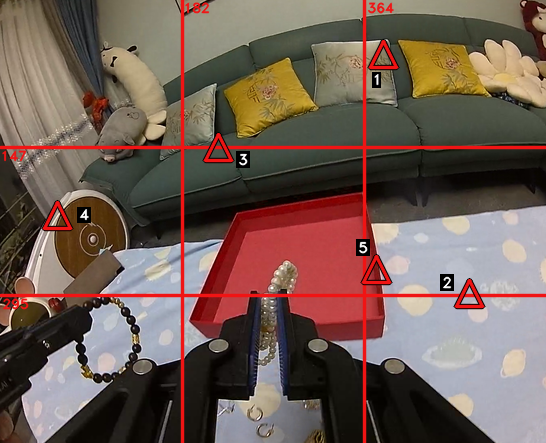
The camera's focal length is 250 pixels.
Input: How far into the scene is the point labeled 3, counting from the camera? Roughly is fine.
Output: about 1.15 m
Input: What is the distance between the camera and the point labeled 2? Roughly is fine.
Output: about 0.23 m
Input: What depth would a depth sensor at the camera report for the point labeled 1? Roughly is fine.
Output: about 0.94 m
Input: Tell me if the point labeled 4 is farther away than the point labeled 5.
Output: yep
